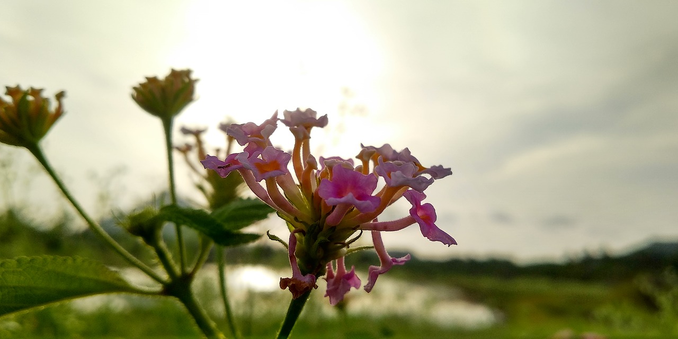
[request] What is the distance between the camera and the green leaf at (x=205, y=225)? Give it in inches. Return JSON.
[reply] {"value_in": 3.3}
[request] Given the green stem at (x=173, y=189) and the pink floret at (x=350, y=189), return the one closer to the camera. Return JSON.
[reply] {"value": "pink floret"}
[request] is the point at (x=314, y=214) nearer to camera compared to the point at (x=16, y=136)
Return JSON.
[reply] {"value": true}
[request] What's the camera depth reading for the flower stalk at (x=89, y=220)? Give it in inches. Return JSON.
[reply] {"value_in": 3.8}
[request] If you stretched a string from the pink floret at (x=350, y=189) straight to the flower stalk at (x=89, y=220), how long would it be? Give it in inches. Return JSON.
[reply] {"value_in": 1.9}
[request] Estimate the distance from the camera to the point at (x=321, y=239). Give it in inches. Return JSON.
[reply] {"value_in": 2.9}
